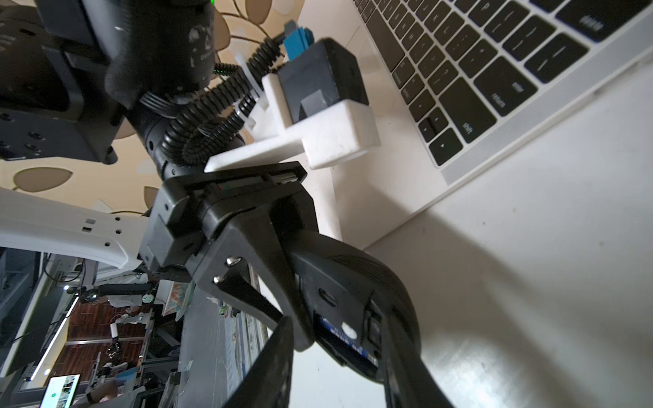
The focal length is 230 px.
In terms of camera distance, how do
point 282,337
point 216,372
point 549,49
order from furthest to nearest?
point 216,372 > point 549,49 > point 282,337

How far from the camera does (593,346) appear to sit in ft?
0.260

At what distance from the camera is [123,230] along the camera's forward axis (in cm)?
33.7

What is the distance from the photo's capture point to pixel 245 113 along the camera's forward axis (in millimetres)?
127

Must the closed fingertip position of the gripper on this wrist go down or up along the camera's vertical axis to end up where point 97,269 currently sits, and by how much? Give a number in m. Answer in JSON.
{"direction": "down", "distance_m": 0.037}

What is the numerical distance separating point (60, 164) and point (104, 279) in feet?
1.286

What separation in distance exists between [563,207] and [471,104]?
66mm

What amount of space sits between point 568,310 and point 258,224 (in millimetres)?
138

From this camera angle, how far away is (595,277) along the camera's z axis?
82 millimetres

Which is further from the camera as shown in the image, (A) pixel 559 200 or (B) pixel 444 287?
(B) pixel 444 287

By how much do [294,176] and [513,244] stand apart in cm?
13.5

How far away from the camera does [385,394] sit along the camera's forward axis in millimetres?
82

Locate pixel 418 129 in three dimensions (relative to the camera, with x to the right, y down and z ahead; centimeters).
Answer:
(6.1, -4.6, 15.5)

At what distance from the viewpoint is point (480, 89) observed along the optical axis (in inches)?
4.94

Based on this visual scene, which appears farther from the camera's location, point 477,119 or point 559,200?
point 477,119

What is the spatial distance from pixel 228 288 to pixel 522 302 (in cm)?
15.9

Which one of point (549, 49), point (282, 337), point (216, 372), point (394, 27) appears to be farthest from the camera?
point (216, 372)

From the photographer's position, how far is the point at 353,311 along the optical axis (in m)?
0.099

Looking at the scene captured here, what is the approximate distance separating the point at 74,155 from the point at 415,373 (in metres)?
0.239

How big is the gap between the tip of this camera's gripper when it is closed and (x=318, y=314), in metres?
0.027

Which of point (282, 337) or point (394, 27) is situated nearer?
point (282, 337)

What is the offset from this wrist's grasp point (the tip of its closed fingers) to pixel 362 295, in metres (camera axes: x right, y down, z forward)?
(0.014, -0.014, 0.001)

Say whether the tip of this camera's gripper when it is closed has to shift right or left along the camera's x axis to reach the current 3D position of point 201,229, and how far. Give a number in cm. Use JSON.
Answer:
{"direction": "left", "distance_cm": 7.2}

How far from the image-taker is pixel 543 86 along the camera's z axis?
4.05 inches

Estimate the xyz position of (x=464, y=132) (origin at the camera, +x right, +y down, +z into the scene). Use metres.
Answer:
(0.076, -0.036, 0.128)

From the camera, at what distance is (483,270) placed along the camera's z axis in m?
0.110

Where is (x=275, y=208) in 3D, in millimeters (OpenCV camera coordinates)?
(-34, 4, 151)
